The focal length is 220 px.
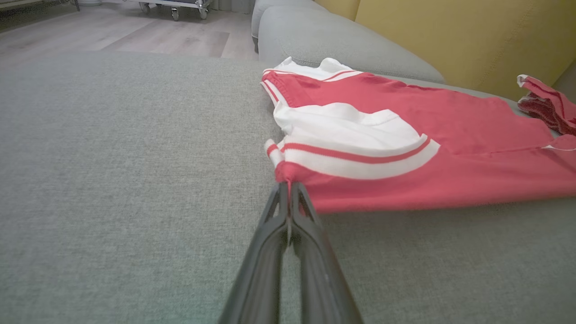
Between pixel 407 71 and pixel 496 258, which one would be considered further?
pixel 407 71

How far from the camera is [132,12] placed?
2.118m

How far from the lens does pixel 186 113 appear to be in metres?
0.209

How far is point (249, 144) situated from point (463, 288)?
0.183m

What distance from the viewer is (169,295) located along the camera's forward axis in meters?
0.108

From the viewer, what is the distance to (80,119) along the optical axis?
0.184 metres

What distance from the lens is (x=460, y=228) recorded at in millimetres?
165

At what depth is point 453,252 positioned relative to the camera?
0.496 ft

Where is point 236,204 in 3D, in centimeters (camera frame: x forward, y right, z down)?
(14.8, -3.5, 2.2)

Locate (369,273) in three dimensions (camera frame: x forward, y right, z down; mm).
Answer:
(132, 49, 62)

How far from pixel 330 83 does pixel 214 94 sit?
147 mm

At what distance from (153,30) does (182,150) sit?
2.184m

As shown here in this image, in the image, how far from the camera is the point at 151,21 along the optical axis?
1963mm

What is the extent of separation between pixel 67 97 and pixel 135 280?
21.8cm

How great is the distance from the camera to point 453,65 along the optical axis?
2.311 feet

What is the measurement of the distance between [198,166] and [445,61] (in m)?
0.912

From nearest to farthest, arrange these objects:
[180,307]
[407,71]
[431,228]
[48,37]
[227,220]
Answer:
[180,307] < [227,220] < [431,228] < [407,71] < [48,37]

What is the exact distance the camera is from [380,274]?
0.132 metres

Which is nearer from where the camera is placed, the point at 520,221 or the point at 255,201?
the point at 255,201

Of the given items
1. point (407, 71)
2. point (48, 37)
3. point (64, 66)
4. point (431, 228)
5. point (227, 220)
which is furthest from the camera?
point (48, 37)

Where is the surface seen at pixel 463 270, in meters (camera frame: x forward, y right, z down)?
(0.143, 0.118, 0.067)

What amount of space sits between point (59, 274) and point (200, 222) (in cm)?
7.3

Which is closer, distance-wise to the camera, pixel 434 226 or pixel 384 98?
pixel 434 226
